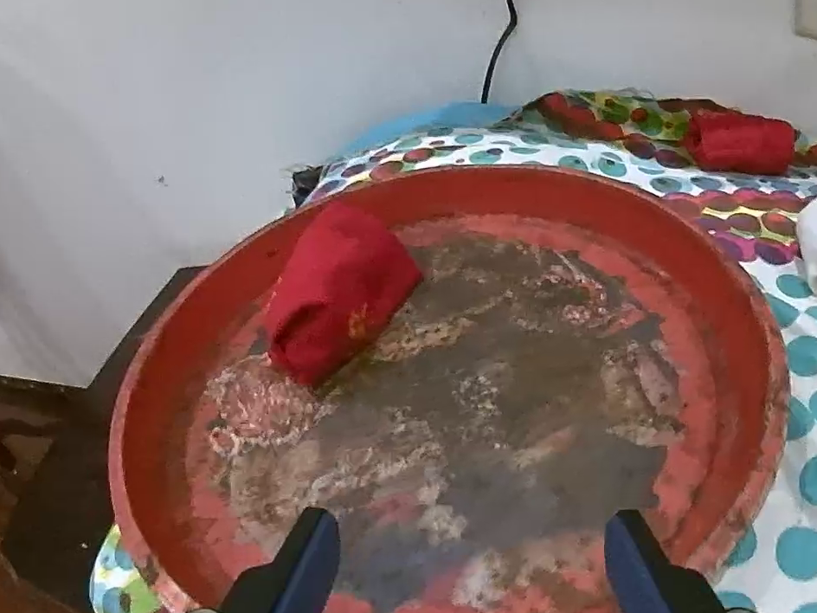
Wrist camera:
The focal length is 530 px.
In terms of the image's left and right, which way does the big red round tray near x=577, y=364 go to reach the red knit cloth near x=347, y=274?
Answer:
Left.
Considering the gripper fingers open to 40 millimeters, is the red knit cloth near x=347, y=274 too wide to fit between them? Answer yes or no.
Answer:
Yes.
